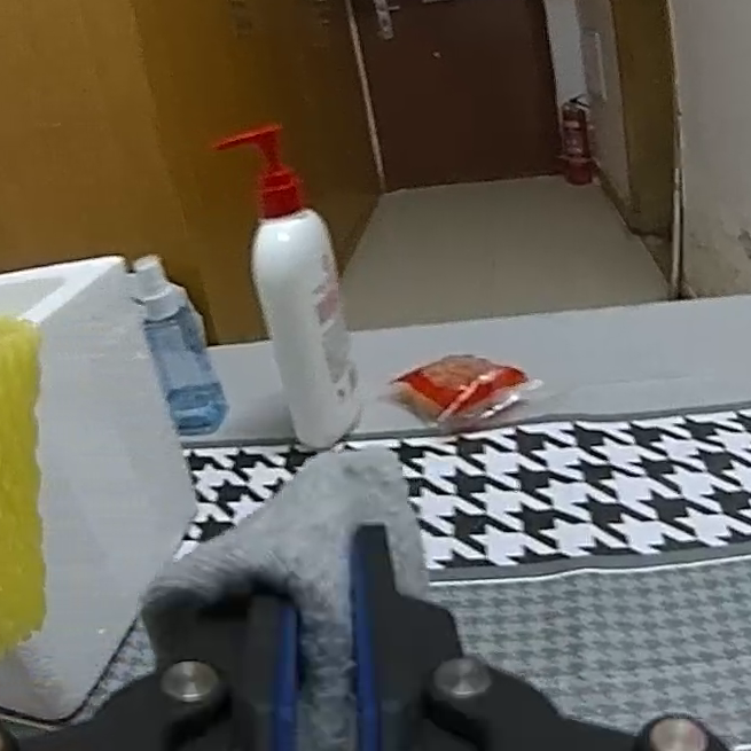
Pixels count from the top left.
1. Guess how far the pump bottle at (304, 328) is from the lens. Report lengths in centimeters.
41.1 cm
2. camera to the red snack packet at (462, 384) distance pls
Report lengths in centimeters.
43.5 cm
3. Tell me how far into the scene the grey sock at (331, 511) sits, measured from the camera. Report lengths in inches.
4.4 in
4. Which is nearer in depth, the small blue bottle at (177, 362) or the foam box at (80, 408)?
the foam box
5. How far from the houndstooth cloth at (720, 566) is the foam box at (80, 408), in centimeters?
30.8 cm
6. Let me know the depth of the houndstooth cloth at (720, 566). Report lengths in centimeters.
28.3 cm
